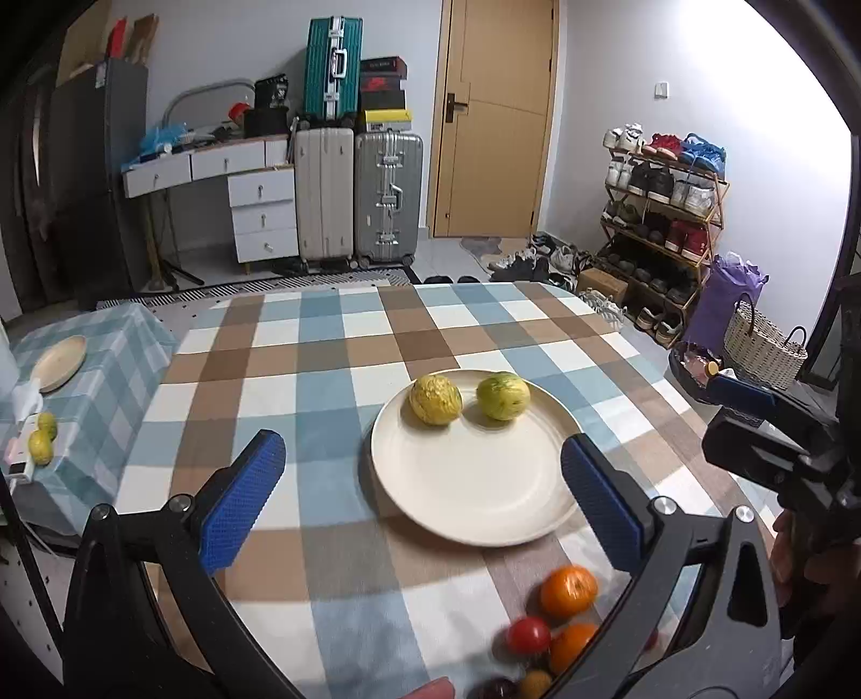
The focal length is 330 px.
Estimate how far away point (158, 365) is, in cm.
69.9
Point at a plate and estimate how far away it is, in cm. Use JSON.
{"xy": [479, 482], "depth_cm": 26.7}
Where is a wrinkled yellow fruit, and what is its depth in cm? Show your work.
Location: (435, 399)
Opposite edges: (421, 377), (450, 422)
Size in pixels = √((450 - 421)² + (422 - 377)²) = 54 px
Physical size ≈ 5.0 cm
Depth = focal length × physical size / size in pixels = 330 × 5.0 / 54 = 30.6 cm
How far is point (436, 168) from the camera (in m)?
2.082
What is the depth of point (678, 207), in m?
1.101
